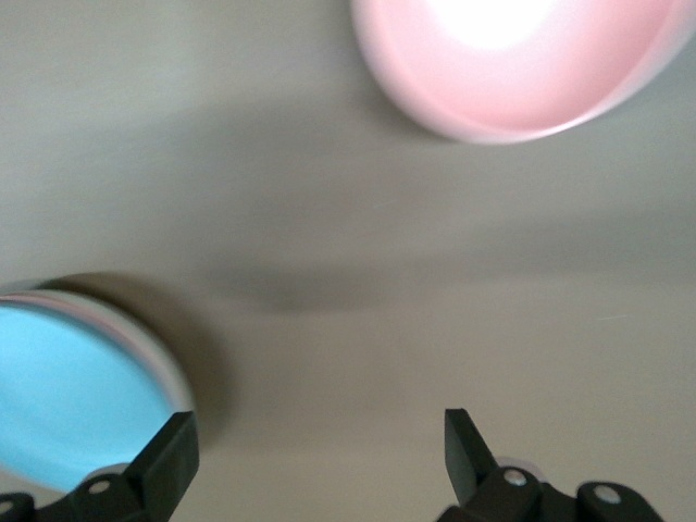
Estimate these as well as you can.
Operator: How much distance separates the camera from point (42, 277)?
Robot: 0.328 metres.
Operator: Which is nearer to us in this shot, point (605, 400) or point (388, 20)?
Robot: Point (388, 20).
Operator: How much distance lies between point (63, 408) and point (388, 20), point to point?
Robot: 0.362 metres.
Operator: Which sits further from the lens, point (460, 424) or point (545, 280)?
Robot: Point (545, 280).
